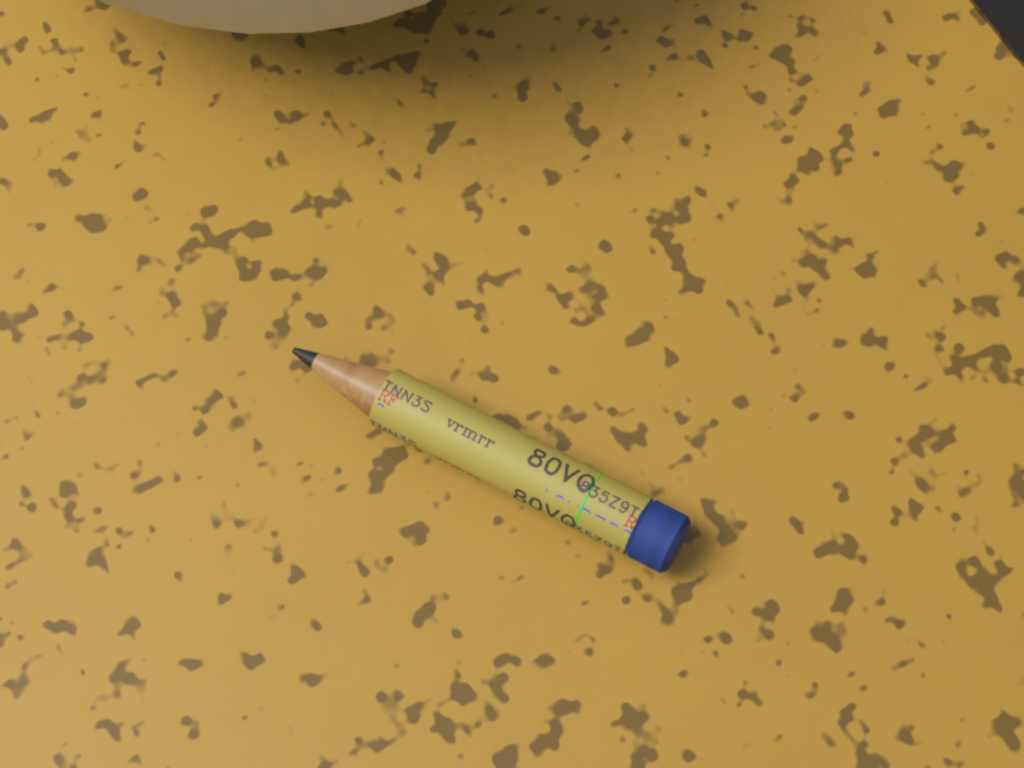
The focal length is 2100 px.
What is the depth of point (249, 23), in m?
0.47
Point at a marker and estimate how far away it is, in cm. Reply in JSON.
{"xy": [509, 460], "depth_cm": 46.4}
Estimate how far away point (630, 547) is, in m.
0.46
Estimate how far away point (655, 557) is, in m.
0.46
